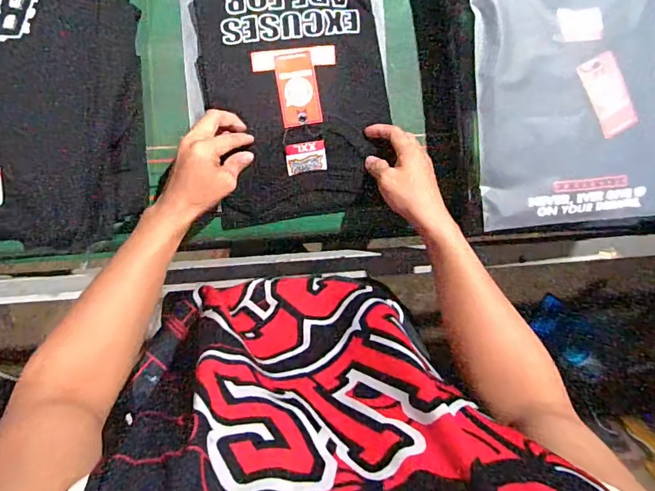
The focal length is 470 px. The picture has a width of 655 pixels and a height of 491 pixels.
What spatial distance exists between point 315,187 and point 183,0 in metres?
0.285

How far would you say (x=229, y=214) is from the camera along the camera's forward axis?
1.929 ft

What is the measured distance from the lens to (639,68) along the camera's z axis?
1.810 ft

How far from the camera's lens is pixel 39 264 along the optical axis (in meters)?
0.553

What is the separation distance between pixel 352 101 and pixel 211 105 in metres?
0.179

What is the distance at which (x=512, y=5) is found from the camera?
516 mm

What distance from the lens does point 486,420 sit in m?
0.327

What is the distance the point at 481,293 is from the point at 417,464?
25.3 centimetres

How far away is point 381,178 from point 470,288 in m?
0.156

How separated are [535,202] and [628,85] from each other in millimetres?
174

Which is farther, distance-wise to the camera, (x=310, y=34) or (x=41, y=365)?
(x=310, y=34)

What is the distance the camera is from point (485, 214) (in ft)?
1.807

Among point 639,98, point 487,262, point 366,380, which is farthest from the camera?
point 487,262

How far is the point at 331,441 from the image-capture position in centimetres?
30.4

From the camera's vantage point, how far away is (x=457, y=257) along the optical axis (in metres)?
0.506

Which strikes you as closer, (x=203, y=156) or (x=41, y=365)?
(x=41, y=365)

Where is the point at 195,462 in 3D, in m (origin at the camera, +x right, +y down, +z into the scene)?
(-0.071, 0.116, 0.253)

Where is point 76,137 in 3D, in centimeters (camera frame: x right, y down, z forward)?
(-29.3, -12.7, 52.7)

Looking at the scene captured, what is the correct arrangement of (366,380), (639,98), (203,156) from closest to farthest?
(366,380), (203,156), (639,98)

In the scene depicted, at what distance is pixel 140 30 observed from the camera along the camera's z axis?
0.555 metres

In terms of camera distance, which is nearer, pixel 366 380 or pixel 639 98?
pixel 366 380

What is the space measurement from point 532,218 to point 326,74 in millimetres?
304

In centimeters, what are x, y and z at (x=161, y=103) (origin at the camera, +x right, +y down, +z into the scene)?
(-21.1, -18.2, 57.7)
